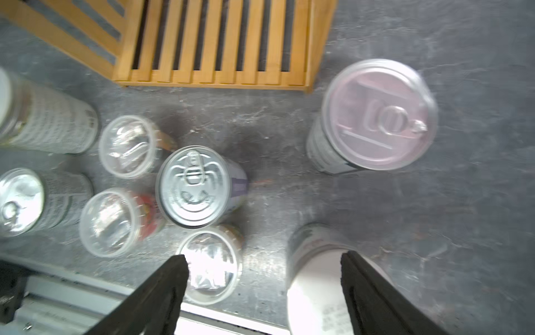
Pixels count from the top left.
Question: left/right distance from the fingertips to the white-lidded jar @ (47, 121)
A rough figure will do. Write numbers in words.
Answer: Left by twenty-seven centimetres.

Question: How far away from the fingertips is the tin @ (201, 182)? A rough figure will do. Write numbers in words.
Answer: Eleven centimetres.

Question: How far vertically does the white-lidded jar @ (47, 121) sit from the gripper's forward line, in the gripper's own frame? A rough figure will do. Write numbers in words.
Answer: Up by three centimetres.

Question: How much distance separates the camera from the white-lidded jar @ (47, 121)? A rough figure will do. Write numbers in words.
Answer: Twenty-three centimetres.

